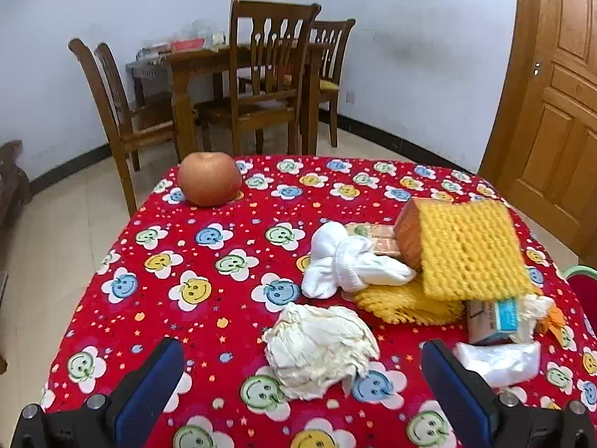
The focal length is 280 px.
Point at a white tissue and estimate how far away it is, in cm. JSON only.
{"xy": [314, 347], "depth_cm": 15.5}
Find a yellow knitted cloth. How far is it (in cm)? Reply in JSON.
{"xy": [404, 304], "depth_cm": 18.4}
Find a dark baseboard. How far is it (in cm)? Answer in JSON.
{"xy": [92, 157], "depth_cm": 168.7}
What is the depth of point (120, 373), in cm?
16.4
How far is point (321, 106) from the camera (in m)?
2.189
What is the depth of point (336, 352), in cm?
15.8
